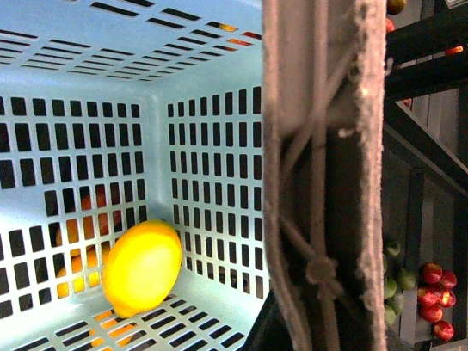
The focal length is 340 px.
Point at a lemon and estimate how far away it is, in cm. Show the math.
Location: (139, 266)
Opposite edges: (109, 301), (176, 233)
Size in pixels = √((176 − 109)² + (301 − 233)²) = 95 px
True size ≈ 8.0 cm
Depth = focal length × true size / size in pixels = 340 × 8.0 / 95 = 28.6 cm
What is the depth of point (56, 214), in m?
0.28
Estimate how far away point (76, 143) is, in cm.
28.5
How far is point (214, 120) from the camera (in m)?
0.29
